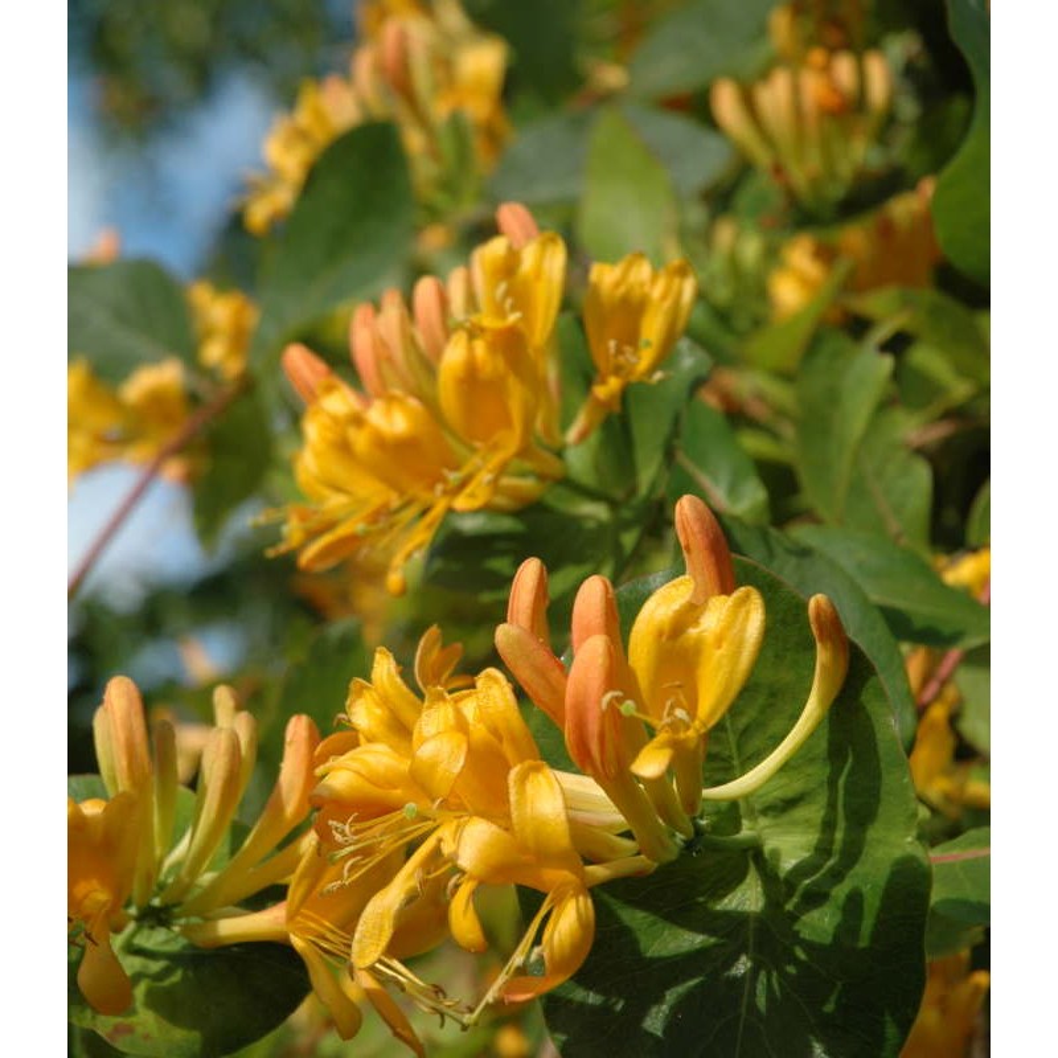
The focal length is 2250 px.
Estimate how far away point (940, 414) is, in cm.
40.4
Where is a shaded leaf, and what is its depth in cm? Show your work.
Pixel: (337, 238)
Opposite edges: (261, 378), (396, 132)
Size in pixels = √((396 − 261)² + (378 − 132)²) = 281 px
True size ≈ 5.2 cm
Depth = focal length × true size / size in pixels = 2250 × 5.2 / 281 = 41.6 cm
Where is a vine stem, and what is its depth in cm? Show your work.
Pixel: (151, 474)
Opposite edges: (66, 598), (244, 376)
Size in pixels = √((244 − 66)² + (598 − 376)²) = 285 px
True size ≈ 5.6 cm
Depth = focal length × true size / size in pixels = 2250 × 5.6 / 285 = 44.2 cm
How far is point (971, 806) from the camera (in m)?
0.356
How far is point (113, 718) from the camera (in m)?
0.306
